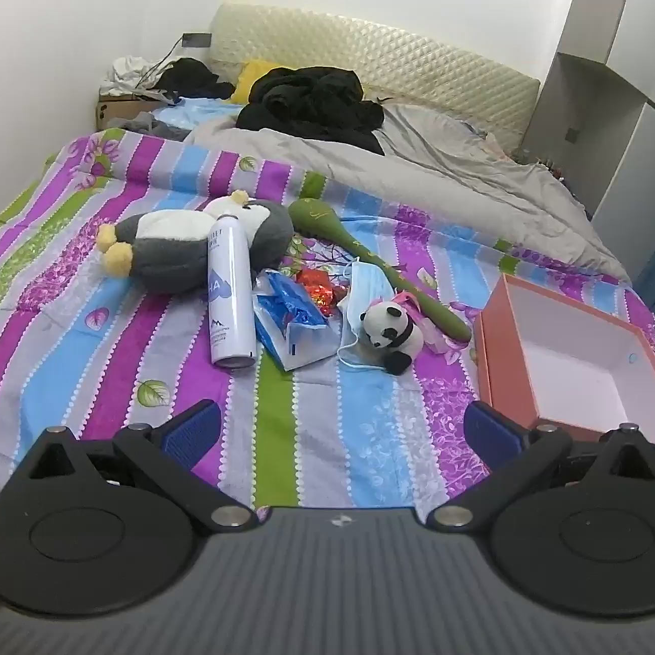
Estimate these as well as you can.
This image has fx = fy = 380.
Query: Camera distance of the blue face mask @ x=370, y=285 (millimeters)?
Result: 607 mm.
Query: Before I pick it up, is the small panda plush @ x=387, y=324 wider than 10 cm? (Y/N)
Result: N.
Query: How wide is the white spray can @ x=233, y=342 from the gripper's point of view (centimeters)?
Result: 5.7 cm.
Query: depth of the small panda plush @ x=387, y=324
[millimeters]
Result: 489 mm.
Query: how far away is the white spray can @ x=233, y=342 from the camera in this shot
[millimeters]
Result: 444 mm.
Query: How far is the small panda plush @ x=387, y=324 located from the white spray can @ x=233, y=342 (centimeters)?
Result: 19.6 cm.
